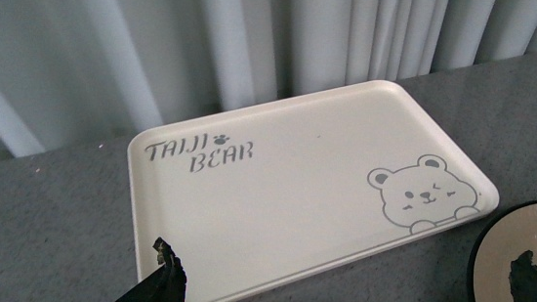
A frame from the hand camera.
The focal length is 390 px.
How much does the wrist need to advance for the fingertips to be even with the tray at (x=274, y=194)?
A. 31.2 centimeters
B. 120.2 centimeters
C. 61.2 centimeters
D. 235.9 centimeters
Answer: A. 31.2 centimeters
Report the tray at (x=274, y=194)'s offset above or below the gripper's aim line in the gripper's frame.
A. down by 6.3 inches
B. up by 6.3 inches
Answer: A. down by 6.3 inches
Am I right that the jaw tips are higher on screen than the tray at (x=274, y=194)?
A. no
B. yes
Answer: A. no
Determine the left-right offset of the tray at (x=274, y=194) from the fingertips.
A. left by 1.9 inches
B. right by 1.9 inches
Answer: A. left by 1.9 inches
